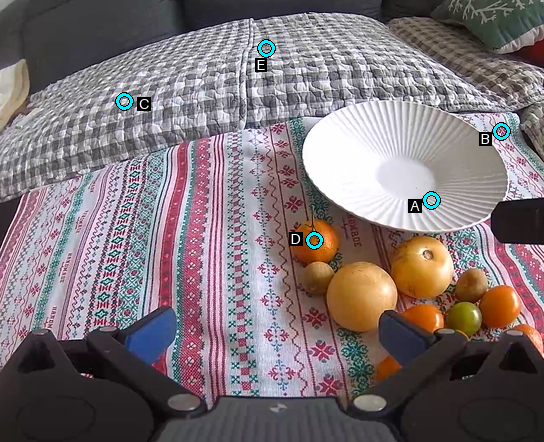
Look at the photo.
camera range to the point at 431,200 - 0.278 m
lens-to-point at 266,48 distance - 0.500 m
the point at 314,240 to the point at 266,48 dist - 0.411 m
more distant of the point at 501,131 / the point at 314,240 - the point at 501,131
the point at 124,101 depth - 0.425 m
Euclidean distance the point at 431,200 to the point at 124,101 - 0.441 m
